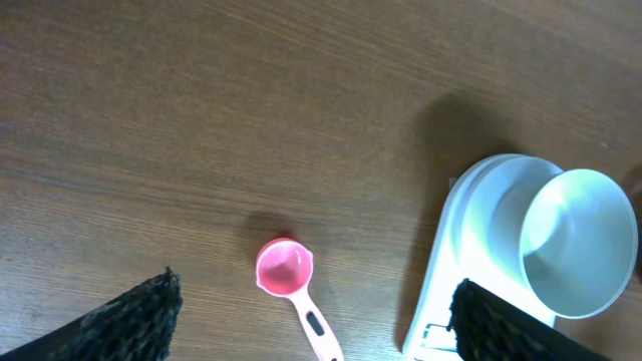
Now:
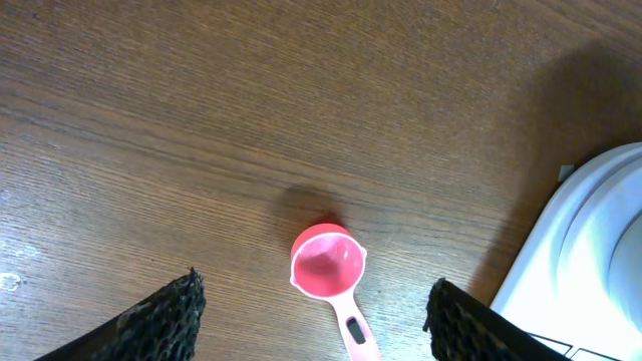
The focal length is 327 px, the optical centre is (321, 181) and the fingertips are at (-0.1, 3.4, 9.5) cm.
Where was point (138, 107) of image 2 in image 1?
[134, 166]
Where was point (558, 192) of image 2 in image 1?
[447, 197]
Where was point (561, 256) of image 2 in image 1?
[457, 244]
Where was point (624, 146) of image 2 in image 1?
[482, 160]
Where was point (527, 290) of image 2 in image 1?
[441, 274]
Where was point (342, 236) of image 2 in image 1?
[294, 244]
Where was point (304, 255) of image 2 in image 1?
[267, 266]
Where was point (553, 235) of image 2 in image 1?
[449, 230]
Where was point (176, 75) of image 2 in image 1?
[160, 142]
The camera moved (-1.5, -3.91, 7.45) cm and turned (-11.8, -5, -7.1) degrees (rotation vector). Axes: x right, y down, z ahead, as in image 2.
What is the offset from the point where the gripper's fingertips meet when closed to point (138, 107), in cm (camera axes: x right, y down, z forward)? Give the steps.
Same point in image 1: (134, 166)
Lens distortion: small
Without the rotation = (134, 166) rotated by (11.8, 5, 7.1) degrees = (171, 78)
Parallax in x = 171 - 138 = 33 px
Pixels from centre = 171 - 321 = -150 px
Depth = (focal length · move right - pixels from centre · move ahead) / parallax = (327 · (-1.5) - (-150) · 7.45) / 33 = (-490.5 - (-1117.5)) / 33 = 627 / 33 = 19.0 cm
Right of the camera = (x - centre x) · depth / focal length = (138 - 321) · 19.0 / 327 = -10.6 cm
Down from the camera = (y - centre y) · depth / focal length = (107 - 181) · 19.0 / 327 = -4.3 cm
From the fingertips = (right, down, depth) - fingertips = (-10.6, -4.3, 19.0) - (-0.1, 3.4, 9.5) = (-10.5, -7.7, 9.5) cm
Would the fingertips close on that exact spot? no
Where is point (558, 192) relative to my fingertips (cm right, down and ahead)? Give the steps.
Same point in image 1: (447, 197)
Lens distortion: small
Without the rotation = (447, 197) rotated by (11.8, 5, 7.1) degrees = (483, 147)
Parallax in x = 483 - 558 = -75 px
Pixels from centre = 483 - 321 = 162 px
Depth = (focal length · move right - pixels from centre · move ahead) / parallax = (327 · (-1.5) - 162 · 7.45) / (-75) = (-490.5 - 1206.9) / (-75) = -1697.4 / (-75) = 22.6 cm
Right of the camera ≈ 16.5 cm
Down from the camera ≈ 0.8 cm
From the fingertips = (right, down, depth) - fingertips = (16.5, 0.8, 22.6) - (-0.1, 3.4, 9.5) = (16.6, -2.6, 13.1) cm
Would the fingertips close on that exact spot? no
